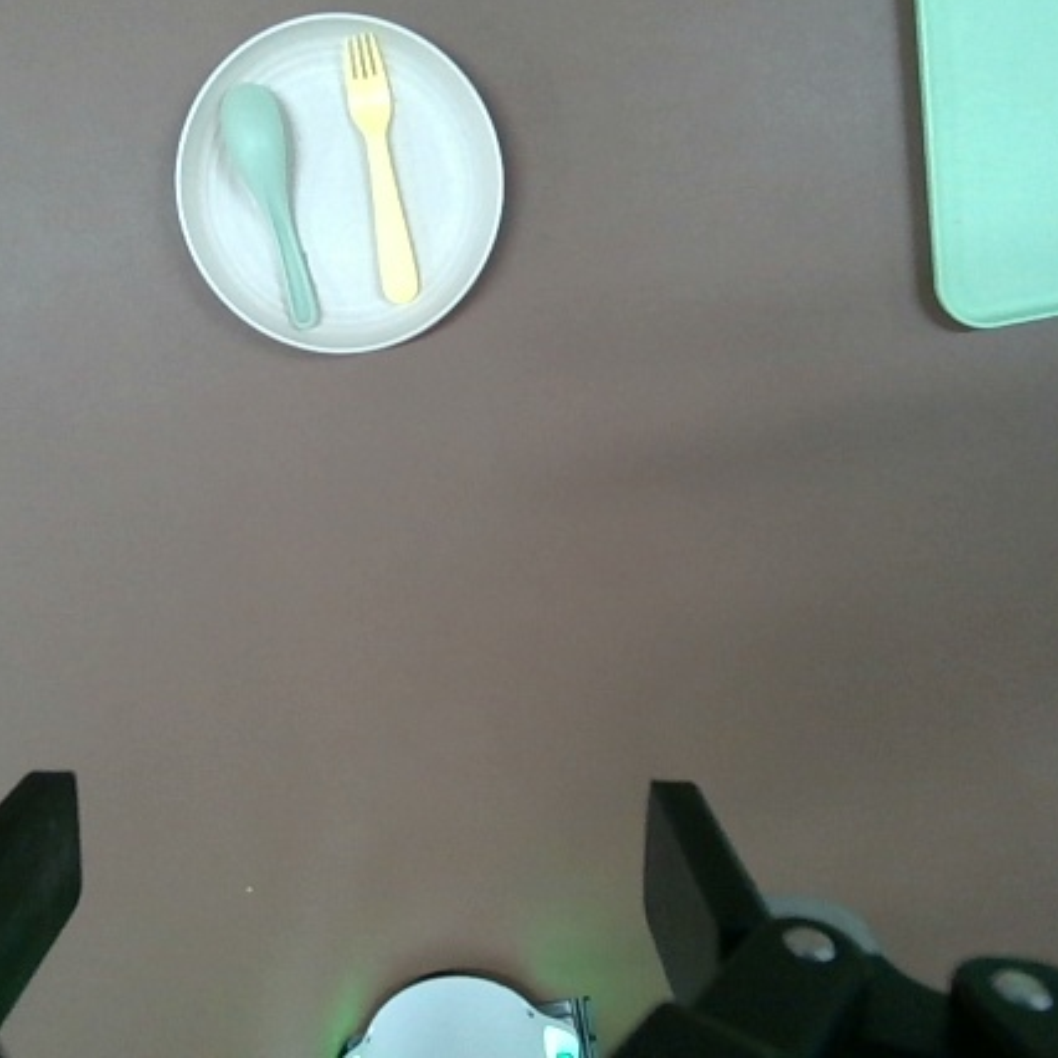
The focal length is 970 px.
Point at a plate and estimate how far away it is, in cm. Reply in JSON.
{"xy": [443, 132], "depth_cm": 59.3}
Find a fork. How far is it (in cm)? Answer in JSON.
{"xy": [371, 103], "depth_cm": 58.2}
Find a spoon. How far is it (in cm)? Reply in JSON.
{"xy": [249, 113], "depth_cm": 57.5}
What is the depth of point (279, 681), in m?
0.67
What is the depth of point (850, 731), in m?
0.68
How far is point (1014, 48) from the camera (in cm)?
58.0
